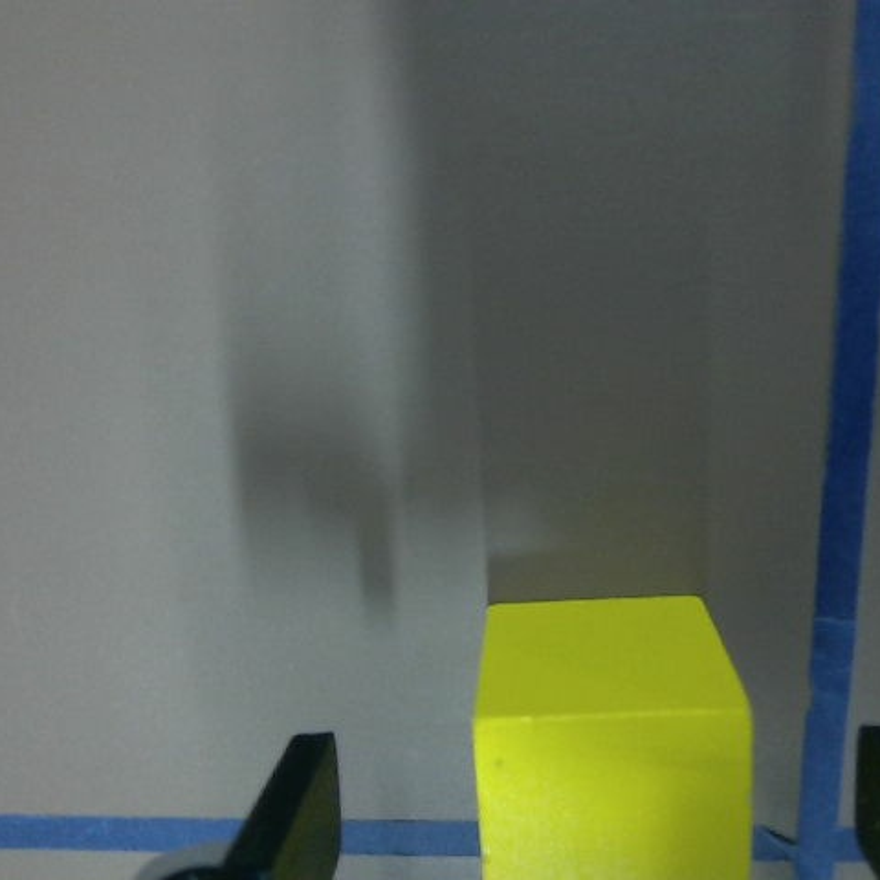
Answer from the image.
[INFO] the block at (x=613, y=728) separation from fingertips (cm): 1.3
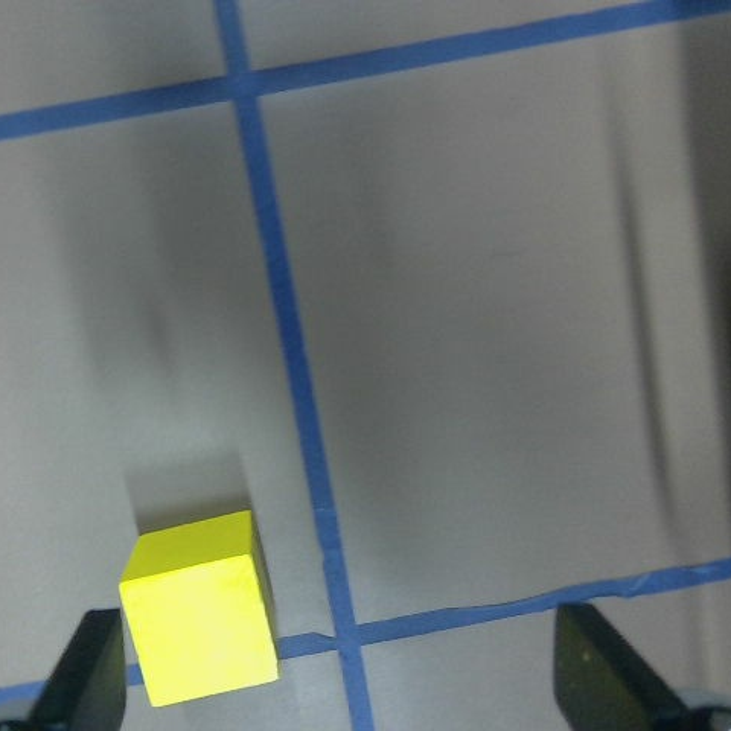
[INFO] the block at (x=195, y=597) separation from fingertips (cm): 11.4
